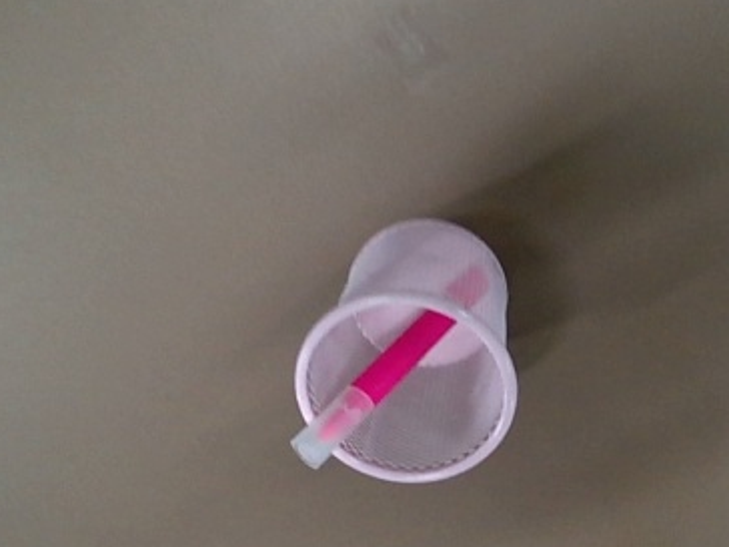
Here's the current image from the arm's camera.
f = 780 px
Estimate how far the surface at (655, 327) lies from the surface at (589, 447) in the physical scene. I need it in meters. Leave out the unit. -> 0.081
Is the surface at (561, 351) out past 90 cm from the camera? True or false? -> false
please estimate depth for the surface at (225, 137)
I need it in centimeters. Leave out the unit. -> 37.7
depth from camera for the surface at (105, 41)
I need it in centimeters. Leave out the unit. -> 36.7
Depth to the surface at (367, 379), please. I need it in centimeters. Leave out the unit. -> 32.6
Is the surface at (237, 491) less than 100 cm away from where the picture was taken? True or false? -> true
